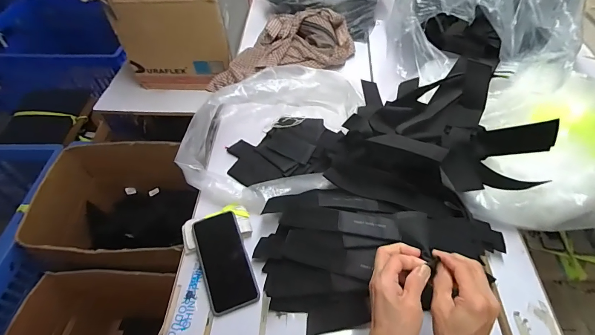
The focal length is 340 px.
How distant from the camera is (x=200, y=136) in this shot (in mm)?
666

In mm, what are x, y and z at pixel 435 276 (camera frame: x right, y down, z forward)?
(165, 130, 405)

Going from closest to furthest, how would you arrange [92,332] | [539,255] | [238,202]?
[238,202] → [92,332] → [539,255]

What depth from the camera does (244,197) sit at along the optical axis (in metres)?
0.636

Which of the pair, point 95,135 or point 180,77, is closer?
point 180,77

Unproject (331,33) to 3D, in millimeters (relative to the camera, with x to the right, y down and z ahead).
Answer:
(95, -368, 931)

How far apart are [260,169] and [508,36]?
1.963ft

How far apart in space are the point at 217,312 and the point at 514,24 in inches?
32.77

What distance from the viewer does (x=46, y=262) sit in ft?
3.142

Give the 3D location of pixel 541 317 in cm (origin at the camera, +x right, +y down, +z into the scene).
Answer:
(38.0, 23.4, 52.7)

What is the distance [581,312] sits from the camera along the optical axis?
1.204 metres

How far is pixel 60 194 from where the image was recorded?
100.5 cm

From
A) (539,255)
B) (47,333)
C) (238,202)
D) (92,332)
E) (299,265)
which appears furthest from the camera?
(539,255)

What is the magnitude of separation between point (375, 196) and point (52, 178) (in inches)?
37.04

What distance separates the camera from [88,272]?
93.7cm

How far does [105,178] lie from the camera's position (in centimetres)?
120.4

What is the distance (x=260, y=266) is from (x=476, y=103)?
1.562 ft

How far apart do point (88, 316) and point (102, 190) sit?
0.428 m

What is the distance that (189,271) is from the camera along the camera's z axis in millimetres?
583

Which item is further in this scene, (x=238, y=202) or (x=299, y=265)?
(x=238, y=202)

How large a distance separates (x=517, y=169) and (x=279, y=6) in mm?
801

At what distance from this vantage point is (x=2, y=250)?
885 millimetres

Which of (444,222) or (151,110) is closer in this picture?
(444,222)
